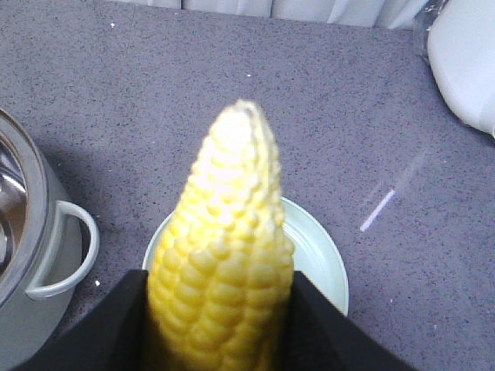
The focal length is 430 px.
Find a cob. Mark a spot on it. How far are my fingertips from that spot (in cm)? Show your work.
Where the fingertips would meet: pixel (216, 302), depth ~ 12.0 cm
Cob: pixel (219, 282), depth ~ 9.5 cm
Ahead = object depth - fingertip depth = 9.5 - 12.0 = -2.5 cm
Right of the fingertips ~ 0.1 cm
Down from the fingertips ~ -1.1 cm
Distance = sqrt(ahead**2 + right**2 + down**2) = sqrt((-2.5)**2 + 0.1**2 + (-1.1)**2) = 2.7 cm
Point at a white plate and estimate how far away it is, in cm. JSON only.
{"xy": [317, 260], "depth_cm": 41.3}
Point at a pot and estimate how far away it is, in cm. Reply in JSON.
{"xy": [4, 299], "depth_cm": 28.1}
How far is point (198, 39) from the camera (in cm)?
56.5
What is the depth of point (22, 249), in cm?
29.5
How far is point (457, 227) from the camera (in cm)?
44.9
